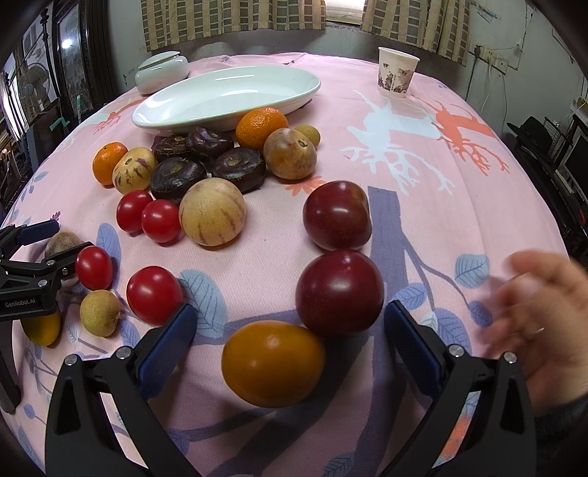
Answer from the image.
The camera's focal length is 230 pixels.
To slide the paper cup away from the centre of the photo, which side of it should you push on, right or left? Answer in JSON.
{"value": "left"}

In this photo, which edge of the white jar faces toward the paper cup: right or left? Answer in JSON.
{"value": "right"}

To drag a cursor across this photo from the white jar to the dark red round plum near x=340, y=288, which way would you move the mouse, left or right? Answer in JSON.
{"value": "right"}

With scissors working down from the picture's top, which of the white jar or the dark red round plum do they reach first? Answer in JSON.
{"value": "the white jar"}

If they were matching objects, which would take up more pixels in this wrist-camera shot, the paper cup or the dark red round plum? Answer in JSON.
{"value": "the dark red round plum"}

